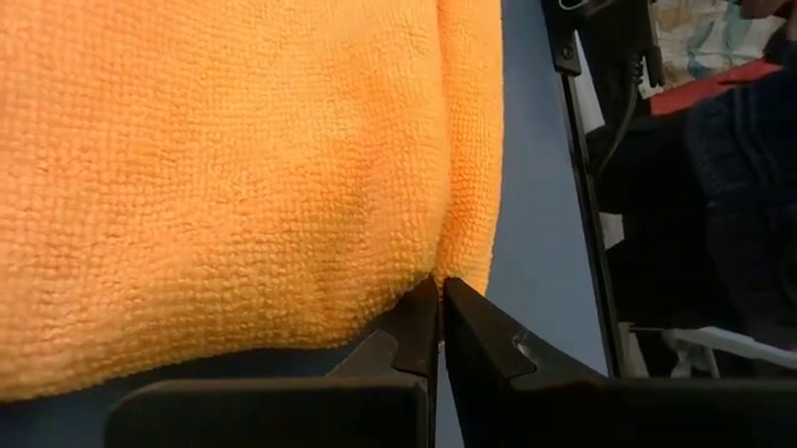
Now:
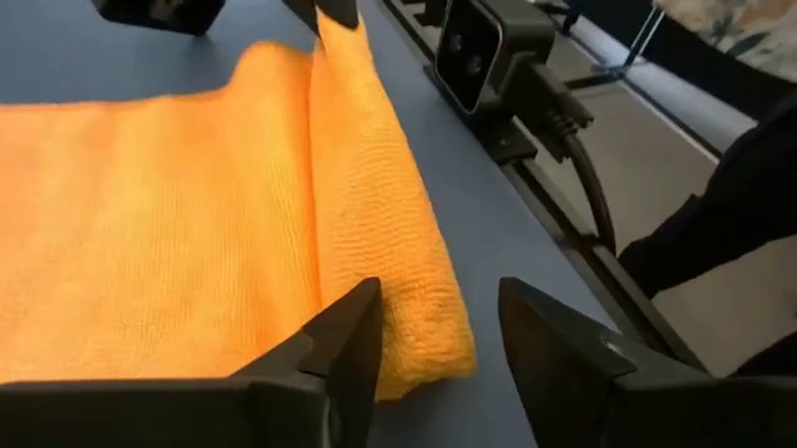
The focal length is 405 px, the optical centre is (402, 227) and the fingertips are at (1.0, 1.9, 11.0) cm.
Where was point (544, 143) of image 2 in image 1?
[592, 70]
